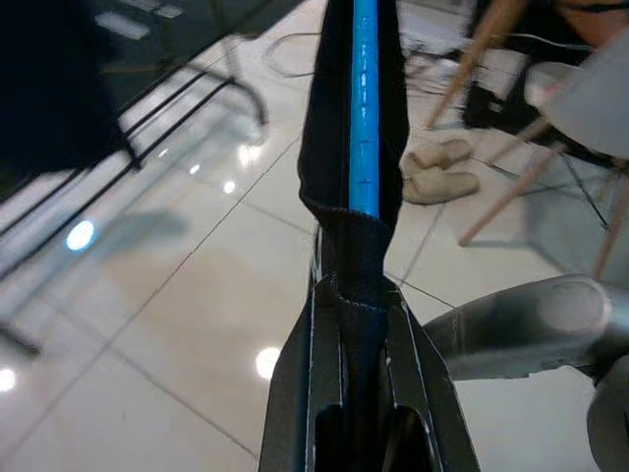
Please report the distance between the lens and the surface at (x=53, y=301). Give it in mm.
1014 millimetres.
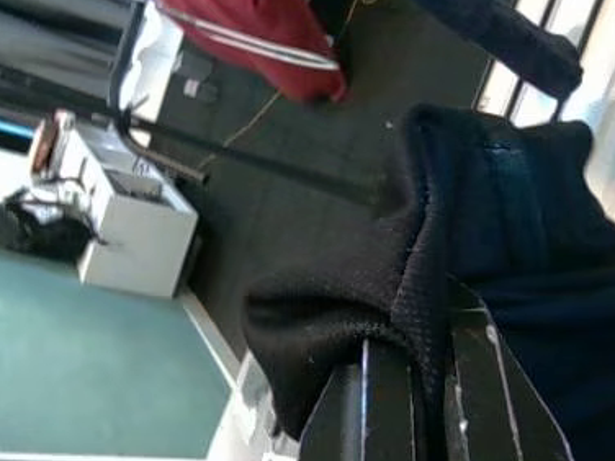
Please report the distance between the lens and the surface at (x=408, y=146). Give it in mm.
107 millimetres.
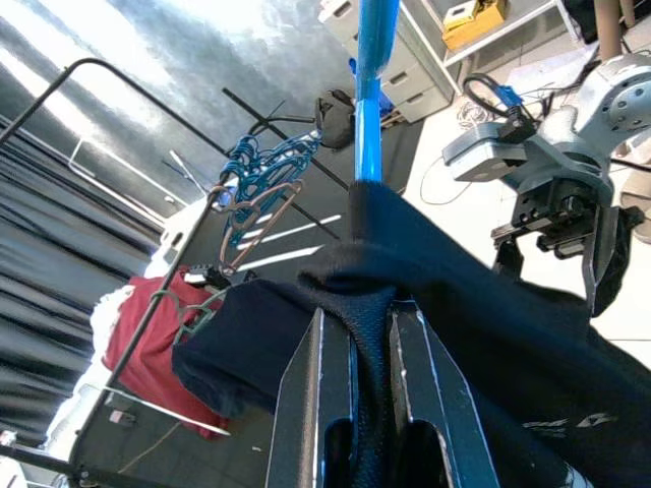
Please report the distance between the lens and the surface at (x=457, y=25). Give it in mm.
1712 millimetres.
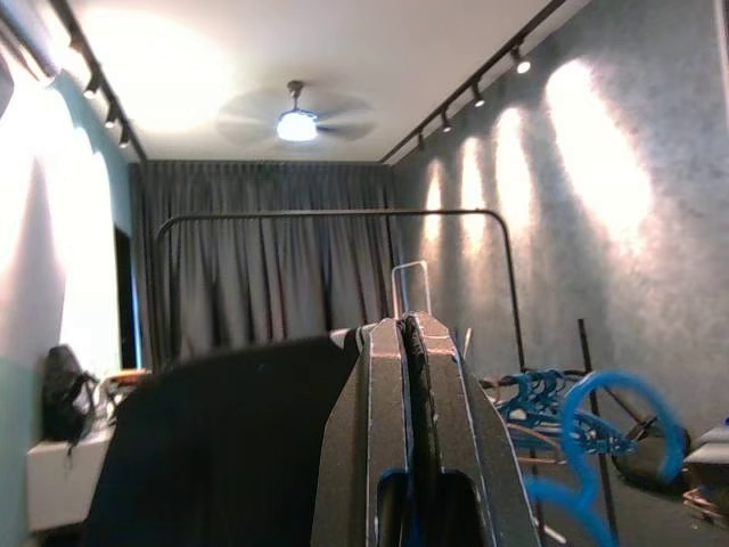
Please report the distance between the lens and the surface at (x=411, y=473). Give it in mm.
67 millimetres.
